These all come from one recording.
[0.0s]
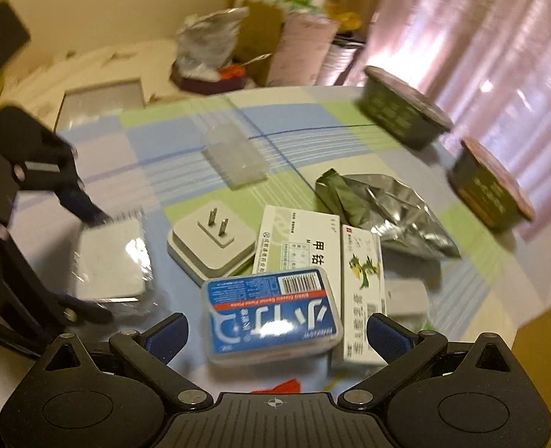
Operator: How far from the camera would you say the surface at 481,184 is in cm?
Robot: 38.8 cm
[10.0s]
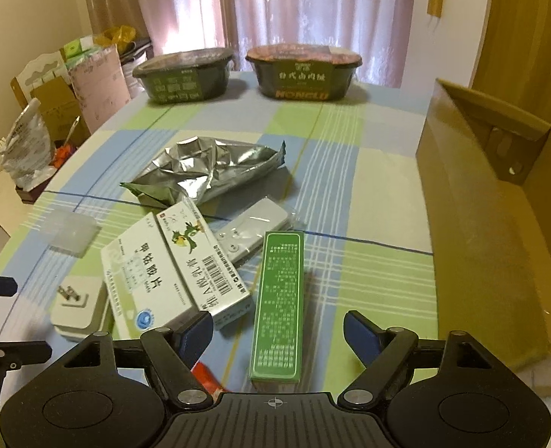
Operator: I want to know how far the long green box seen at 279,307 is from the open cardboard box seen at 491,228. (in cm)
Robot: 15.2 cm
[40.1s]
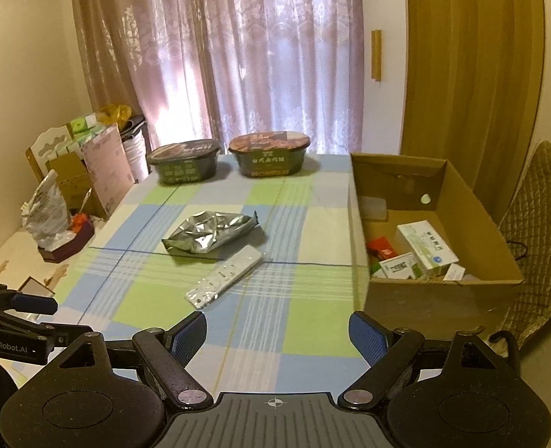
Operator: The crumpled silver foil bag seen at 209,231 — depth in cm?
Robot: 49.5 cm
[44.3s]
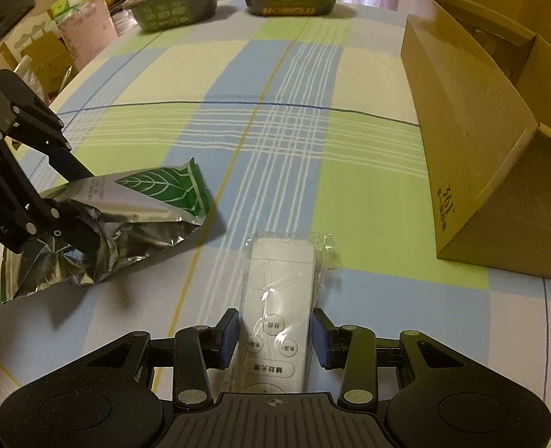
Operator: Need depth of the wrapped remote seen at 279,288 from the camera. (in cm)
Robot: 13.5 cm
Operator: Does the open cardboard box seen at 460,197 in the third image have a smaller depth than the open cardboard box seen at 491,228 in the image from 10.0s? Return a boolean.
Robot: False
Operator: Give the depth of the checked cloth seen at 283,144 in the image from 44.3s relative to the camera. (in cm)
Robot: 24.6 cm
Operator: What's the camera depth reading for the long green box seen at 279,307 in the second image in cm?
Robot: 17.6 cm
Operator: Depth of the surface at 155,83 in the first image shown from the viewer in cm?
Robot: 85.2 cm
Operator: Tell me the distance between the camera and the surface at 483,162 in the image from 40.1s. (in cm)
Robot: 72.7 cm
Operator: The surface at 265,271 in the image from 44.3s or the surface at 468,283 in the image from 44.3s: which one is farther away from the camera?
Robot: The surface at 468,283 in the image from 44.3s
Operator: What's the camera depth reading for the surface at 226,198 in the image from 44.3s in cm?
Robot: 21.8 cm
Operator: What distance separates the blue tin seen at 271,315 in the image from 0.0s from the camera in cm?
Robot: 14.9 cm
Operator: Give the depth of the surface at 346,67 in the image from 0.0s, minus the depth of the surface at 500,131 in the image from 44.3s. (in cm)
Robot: 120.1 cm
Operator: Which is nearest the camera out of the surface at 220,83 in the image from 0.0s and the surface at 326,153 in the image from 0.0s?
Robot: The surface at 326,153 in the image from 0.0s
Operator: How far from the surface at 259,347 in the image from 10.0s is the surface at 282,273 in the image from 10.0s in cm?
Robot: 5.4 cm
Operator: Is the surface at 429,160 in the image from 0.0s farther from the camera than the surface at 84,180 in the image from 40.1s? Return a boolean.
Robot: False
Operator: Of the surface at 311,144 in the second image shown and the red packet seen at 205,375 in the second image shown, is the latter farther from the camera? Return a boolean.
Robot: False
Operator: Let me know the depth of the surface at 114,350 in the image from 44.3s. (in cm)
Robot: 7.0 cm
